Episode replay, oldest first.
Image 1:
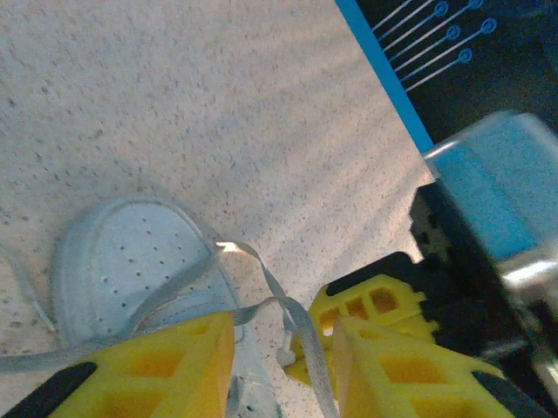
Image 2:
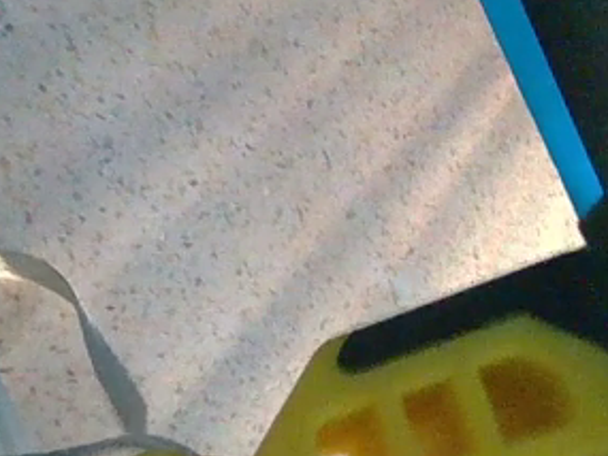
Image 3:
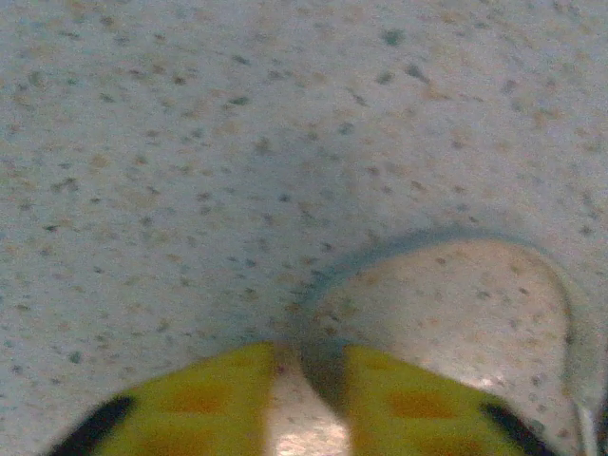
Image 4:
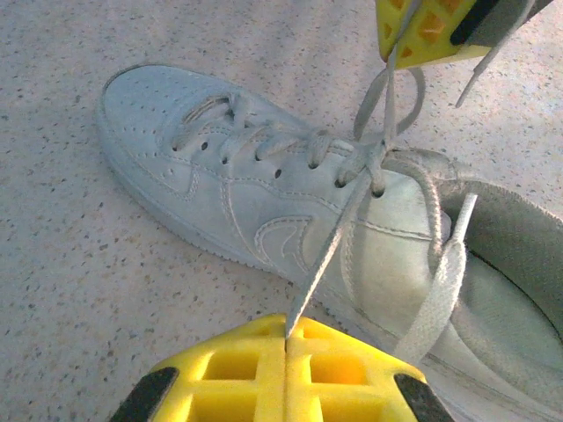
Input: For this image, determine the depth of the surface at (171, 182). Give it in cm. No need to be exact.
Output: 17 cm
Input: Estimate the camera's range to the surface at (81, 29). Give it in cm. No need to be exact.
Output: 28 cm
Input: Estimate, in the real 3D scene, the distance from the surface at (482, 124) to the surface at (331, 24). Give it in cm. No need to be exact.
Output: 16 cm
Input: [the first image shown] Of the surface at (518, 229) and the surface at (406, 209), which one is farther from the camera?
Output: the surface at (406, 209)
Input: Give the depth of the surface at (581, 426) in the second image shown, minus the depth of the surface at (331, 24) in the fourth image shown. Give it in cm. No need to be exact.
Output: -20 cm
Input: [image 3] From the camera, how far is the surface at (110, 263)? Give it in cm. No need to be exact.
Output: 9 cm
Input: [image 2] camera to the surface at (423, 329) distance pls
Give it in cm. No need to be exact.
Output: 12 cm
